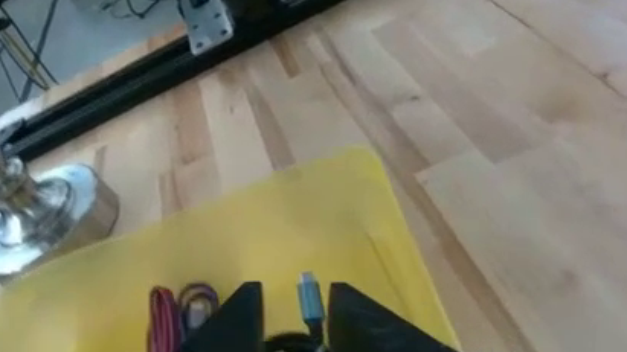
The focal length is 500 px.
Point 145,115 is how far from point 159,121? Report lengths in cm. Format: JSON
=> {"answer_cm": 3.6}
Please tell me the depth of point 159,121 as seen from the camera. Report lengths in cm. Format: JSON
=> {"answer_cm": 55.5}
How far does the camera sit from point 128,51? Report lengths in cm. Format: JSON
=> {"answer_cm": 74.6}
Can you tell how far point 104,337 is from the camera? Report lengths in cm. Format: JSON
=> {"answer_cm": 34.4}
How far is point 430,84 located from point 128,51? Report lengths in cm. Format: JSON
=> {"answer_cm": 50.5}
